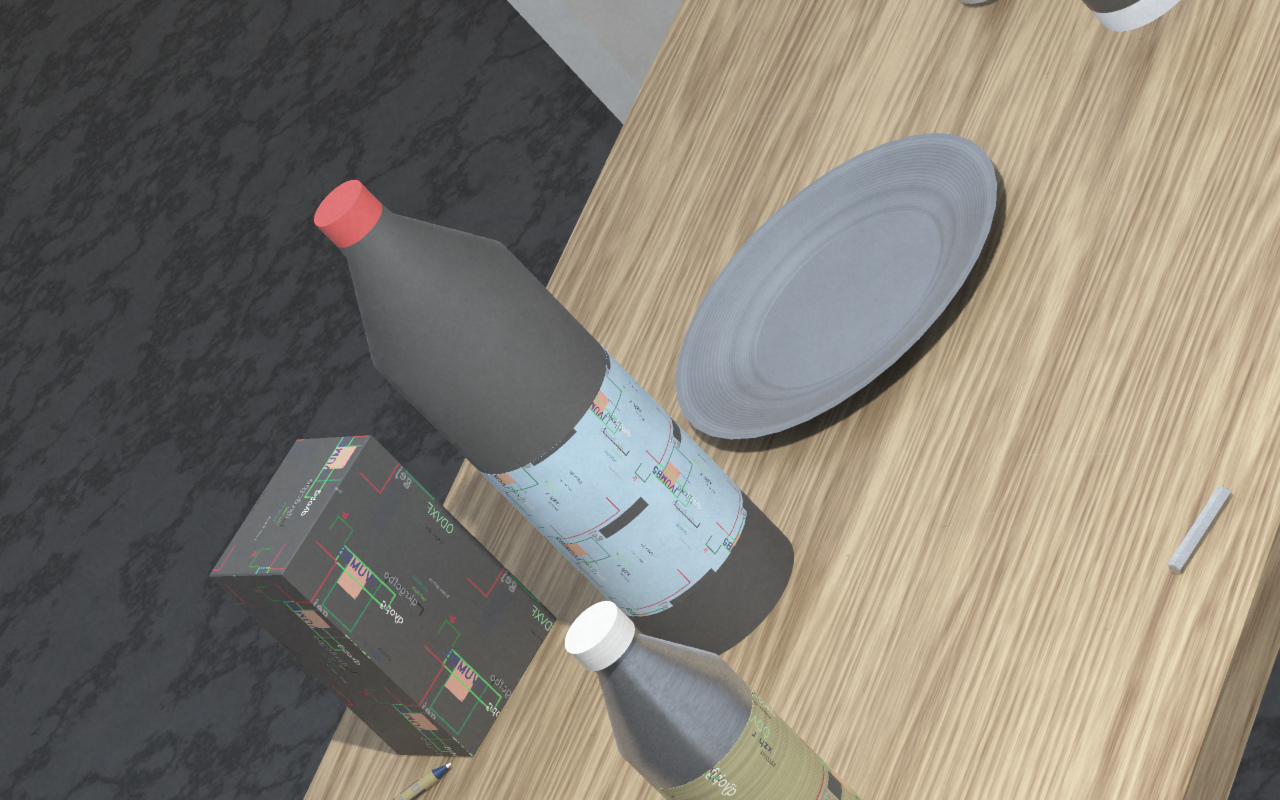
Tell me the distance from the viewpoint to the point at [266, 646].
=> 4.82 meters.
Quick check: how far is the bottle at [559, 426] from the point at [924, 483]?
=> 0.20 meters.
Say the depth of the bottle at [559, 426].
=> 2.49 meters.
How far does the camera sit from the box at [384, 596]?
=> 2.62 meters.
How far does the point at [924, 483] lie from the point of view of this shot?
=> 2.55 meters.
